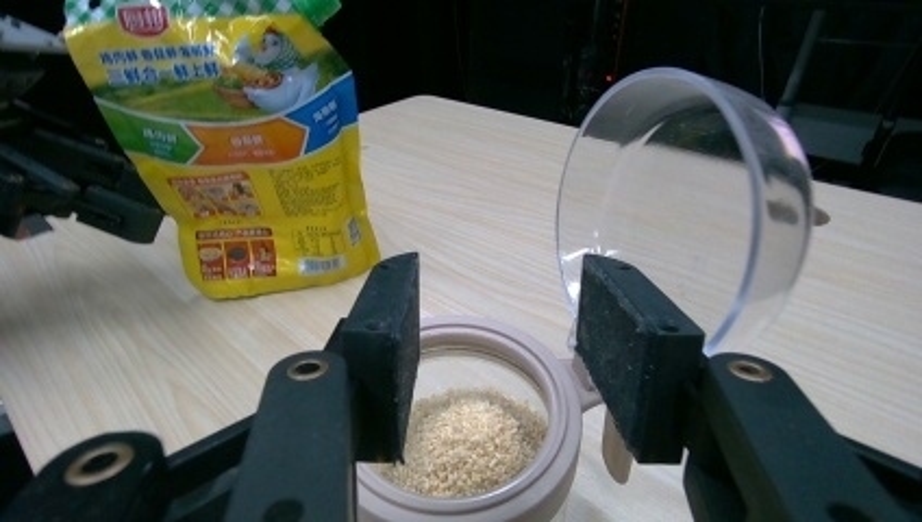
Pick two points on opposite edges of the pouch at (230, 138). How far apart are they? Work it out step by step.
Physical size ≈ 13.8 cm
Opposite edges: (127, 153), (357, 120)
Apparent size = √((357 − 127)² + (153 − 120)²) = 232 px
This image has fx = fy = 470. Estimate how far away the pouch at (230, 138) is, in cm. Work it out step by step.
Depth = focal length × physical size / apparent size = 470 × 13.8 / 232 = 28.0 cm
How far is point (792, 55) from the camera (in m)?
1.510
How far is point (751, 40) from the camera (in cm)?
156.4
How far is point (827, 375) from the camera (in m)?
0.267
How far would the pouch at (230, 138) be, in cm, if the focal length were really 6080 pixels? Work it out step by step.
Depth = focal length × physical size / apparent size = 6080 × 13.8 / 232 = 361.7 cm
